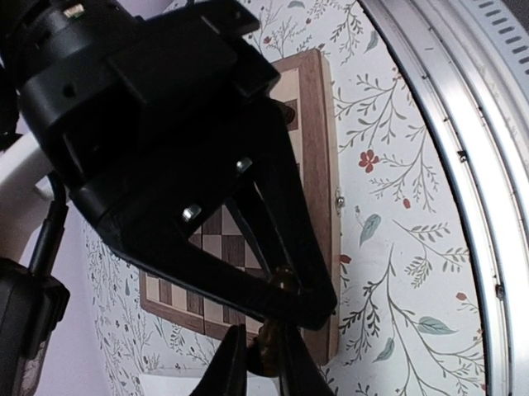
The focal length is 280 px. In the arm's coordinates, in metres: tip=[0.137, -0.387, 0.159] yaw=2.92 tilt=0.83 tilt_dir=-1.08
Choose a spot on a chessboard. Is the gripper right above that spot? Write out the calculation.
Chessboard: at (303, 87)
Spot straight below the gripper: (263, 336)
Gap right in the image ≈ -0.042 m, ignoring height (the point only appears right of the landing spot because of the viewpoint)
Gap up in the image ≈ 0.170 m
Image right, in the arm's axes = (cos(yaw), sin(yaw)) = (cos(2.92), sin(2.92)) = (-0.976, 0.220)
Image up, in the arm's axes = (-sin(yaw), cos(yaw)) = (-0.220, -0.976)
Move = gap right × image right + gap up × image up = -0.042 × (-0.976, 0.220) + 0.170 × (-0.220, -0.976) = (0.004, -0.175) m
New position = tip + move = (0.137, -0.387) + (0.004, -0.175) = (0.141, -0.562) m
Distance to move = √(0.004² + (-0.175)²) = 0.175 m
Lined up (within 0.02 m)? 0.175 ≥ 0.02, so no
